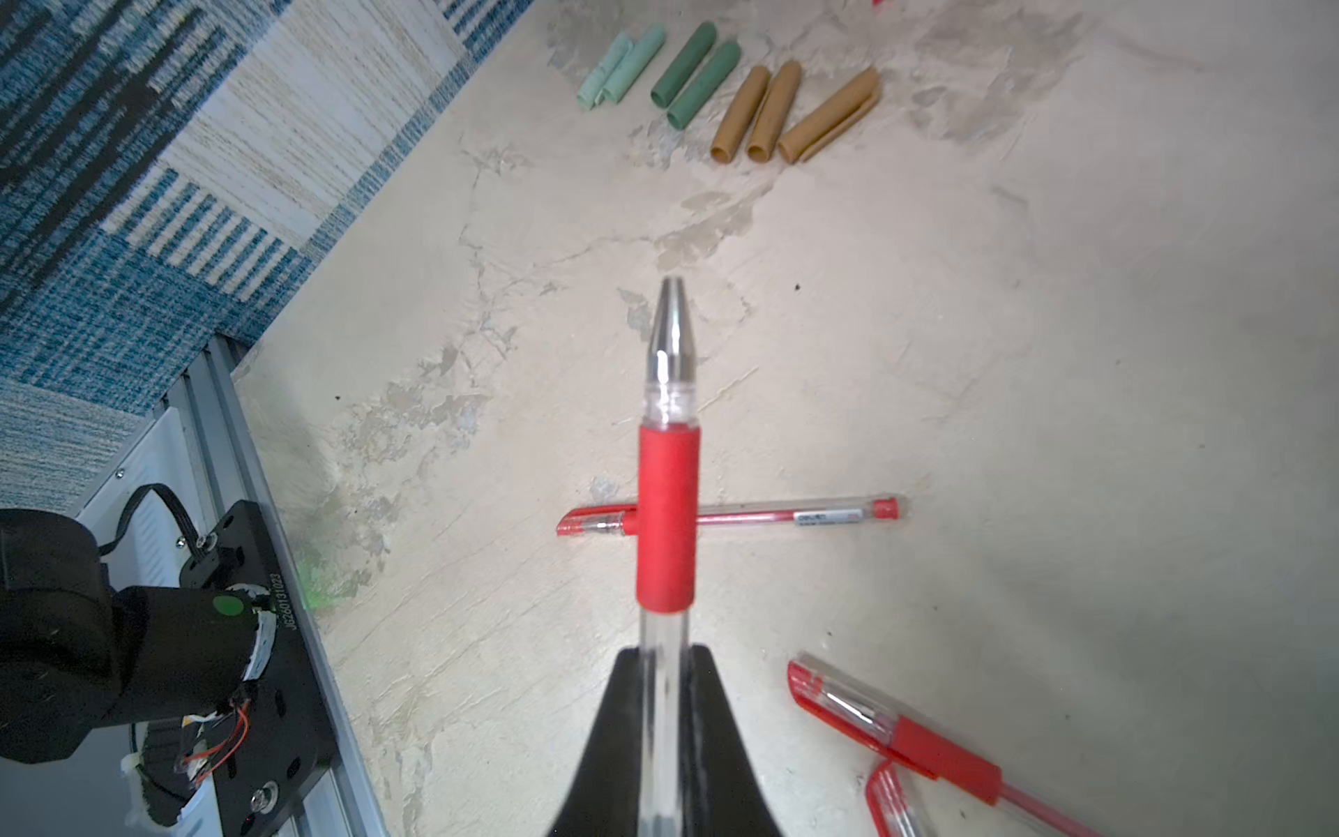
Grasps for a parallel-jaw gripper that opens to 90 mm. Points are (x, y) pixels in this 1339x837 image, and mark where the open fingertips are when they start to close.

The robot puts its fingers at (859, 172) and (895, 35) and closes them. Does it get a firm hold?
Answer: No

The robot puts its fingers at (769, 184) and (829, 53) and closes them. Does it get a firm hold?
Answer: No

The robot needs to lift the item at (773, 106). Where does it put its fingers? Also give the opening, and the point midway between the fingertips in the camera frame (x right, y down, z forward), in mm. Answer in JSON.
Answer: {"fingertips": [[773, 185], [804, 57]], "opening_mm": 85, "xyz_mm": [71, -152, 262]}

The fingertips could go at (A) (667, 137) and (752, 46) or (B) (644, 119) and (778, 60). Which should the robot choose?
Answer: A

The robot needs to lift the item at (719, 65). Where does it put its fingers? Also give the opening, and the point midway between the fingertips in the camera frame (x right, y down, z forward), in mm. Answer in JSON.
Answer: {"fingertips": [[663, 146], [753, 35]], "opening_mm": 87, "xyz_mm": [29, -188, 295]}

